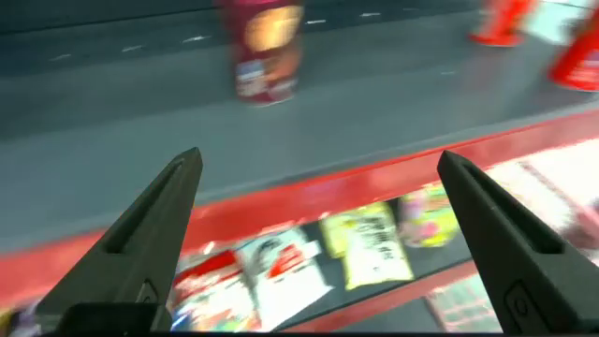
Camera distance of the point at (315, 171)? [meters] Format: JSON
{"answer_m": 0.275}
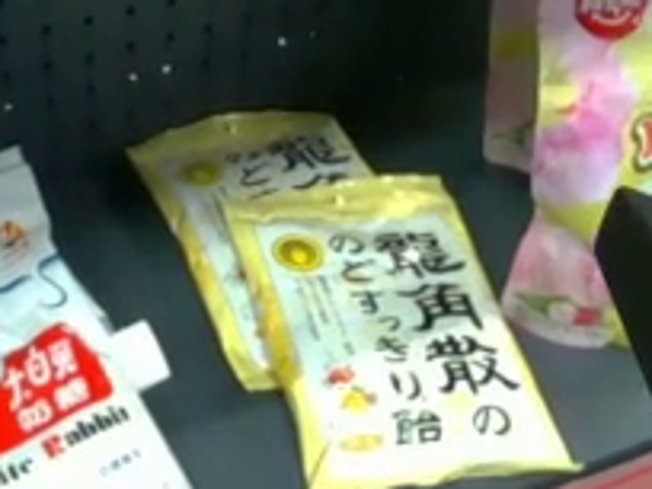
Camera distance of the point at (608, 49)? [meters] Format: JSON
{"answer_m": 0.493}
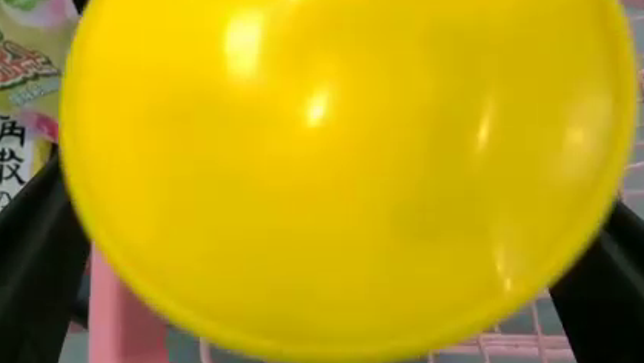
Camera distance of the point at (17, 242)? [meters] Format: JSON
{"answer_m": 0.084}
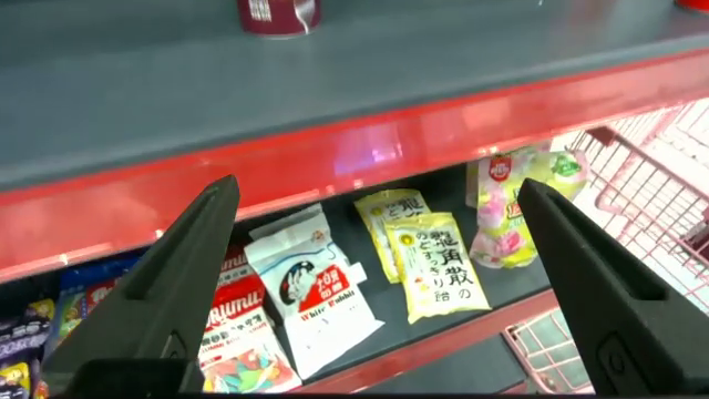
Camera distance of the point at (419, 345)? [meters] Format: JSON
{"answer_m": 0.540}
